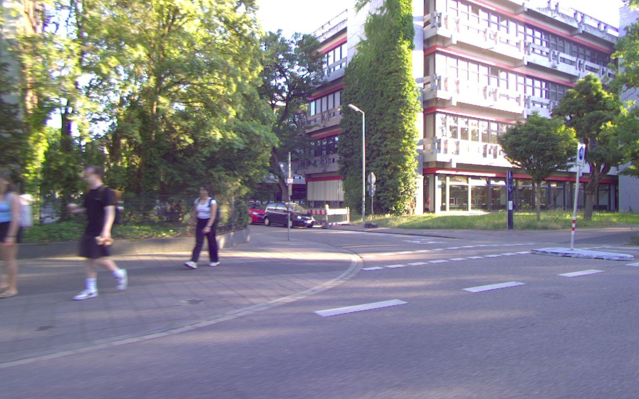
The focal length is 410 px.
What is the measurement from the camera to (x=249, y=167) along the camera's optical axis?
12.5 m

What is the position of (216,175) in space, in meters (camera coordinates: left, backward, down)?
(2.89, -11.42, -0.65)

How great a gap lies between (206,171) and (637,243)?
14.8m

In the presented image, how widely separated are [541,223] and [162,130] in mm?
18064

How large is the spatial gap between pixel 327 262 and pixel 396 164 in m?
17.9

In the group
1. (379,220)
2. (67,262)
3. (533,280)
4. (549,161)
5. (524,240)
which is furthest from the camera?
(379,220)

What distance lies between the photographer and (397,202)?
27371 millimetres

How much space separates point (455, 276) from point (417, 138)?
21.5 meters

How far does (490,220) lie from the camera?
2198 cm

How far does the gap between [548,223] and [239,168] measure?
16.3m

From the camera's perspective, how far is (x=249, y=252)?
37.9 ft

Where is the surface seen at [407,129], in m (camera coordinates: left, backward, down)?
(-5.77, -26.91, -4.45)

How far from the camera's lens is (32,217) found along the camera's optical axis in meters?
6.05

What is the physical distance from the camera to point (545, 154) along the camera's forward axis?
20475mm

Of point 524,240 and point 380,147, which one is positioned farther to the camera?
point 380,147

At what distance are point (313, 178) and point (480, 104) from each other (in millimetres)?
18232

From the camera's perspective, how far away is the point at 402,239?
16.1 meters

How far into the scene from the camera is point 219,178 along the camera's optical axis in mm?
11288

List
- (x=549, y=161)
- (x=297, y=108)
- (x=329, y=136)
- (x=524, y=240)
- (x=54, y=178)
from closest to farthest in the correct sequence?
1. (x=54, y=178)
2. (x=524, y=240)
3. (x=549, y=161)
4. (x=329, y=136)
5. (x=297, y=108)

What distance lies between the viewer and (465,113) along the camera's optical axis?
3084 centimetres

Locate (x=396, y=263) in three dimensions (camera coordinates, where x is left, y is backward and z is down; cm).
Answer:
(-191, -1020, 151)

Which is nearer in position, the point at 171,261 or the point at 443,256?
the point at 171,261
